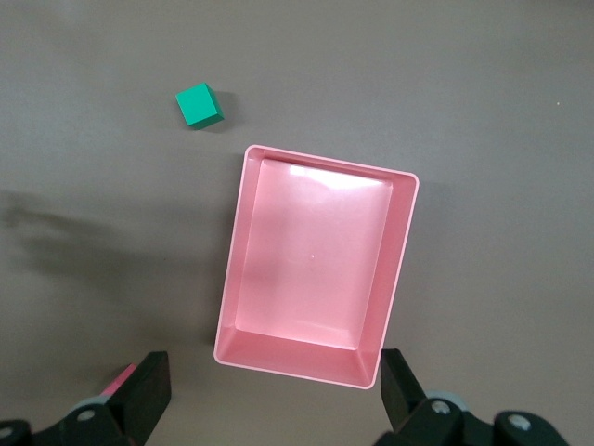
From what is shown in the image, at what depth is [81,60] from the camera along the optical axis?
0.579 m

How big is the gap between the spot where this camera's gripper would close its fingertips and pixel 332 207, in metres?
0.447

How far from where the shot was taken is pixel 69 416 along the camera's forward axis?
0.104 m

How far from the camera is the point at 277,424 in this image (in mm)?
647

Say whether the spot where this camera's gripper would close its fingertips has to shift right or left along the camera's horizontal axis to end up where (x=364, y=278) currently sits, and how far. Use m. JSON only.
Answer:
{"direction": "right", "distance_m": 0.121}

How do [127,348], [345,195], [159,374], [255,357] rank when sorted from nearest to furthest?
[159,374], [255,357], [345,195], [127,348]

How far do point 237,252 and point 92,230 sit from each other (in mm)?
271

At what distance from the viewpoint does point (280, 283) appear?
614 millimetres

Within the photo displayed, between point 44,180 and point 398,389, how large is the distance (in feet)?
2.240

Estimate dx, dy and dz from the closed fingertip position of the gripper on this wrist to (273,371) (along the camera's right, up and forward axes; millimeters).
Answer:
(-27, -157, 364)

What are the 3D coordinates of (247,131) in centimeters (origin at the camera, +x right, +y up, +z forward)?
(-8.5, 15.2, 58.6)

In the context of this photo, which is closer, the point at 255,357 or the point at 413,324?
the point at 255,357

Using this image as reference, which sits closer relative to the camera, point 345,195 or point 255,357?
point 255,357

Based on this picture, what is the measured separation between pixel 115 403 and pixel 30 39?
0.694 m

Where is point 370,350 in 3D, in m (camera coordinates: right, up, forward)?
(0.112, -0.197, 0.560)

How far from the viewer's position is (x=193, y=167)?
595 millimetres

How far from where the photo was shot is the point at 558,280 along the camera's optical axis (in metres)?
0.603

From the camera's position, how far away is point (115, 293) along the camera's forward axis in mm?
624

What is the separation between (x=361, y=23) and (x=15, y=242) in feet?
2.257

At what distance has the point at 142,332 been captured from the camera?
2.072 ft

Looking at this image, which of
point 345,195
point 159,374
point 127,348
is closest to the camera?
point 159,374

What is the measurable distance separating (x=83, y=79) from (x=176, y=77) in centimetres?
15.5

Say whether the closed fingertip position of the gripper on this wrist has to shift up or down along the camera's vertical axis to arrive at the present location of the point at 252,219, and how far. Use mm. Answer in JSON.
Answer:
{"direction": "up", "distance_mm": 68}

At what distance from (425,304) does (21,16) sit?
0.812 m

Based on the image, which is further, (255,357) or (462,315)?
(462,315)

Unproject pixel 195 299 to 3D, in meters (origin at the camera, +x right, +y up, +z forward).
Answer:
(-0.180, -0.130, 0.622)

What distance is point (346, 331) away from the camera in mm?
622
